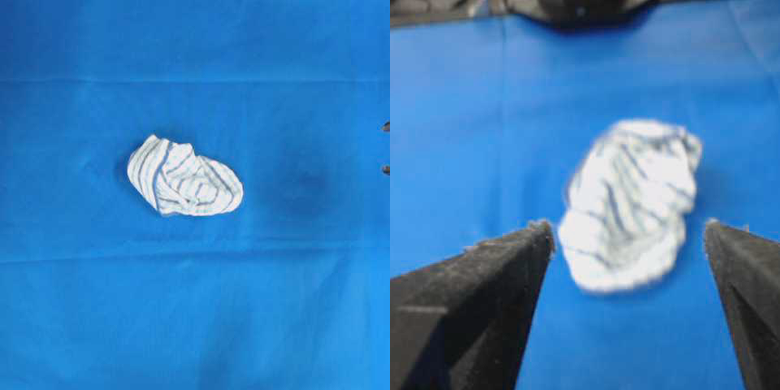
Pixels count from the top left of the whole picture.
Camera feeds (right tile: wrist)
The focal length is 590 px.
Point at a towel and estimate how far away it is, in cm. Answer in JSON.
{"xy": [629, 203], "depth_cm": 44.2}
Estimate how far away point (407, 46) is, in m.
0.709
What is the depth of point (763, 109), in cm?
58.1
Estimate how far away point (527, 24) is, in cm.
74.3
